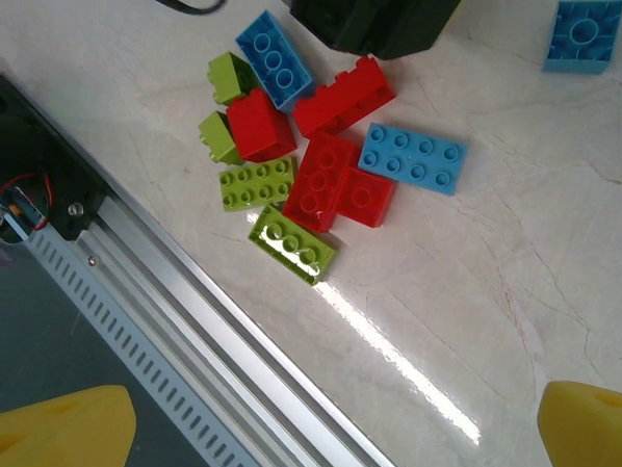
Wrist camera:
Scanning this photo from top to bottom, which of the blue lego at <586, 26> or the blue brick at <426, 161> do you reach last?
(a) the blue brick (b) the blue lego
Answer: a
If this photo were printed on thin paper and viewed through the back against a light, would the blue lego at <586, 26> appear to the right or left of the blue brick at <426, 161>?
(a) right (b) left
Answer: b
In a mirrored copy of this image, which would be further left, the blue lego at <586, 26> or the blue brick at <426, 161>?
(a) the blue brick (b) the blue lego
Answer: b
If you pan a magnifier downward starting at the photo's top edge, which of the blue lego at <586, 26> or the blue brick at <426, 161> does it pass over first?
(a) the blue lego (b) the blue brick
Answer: a
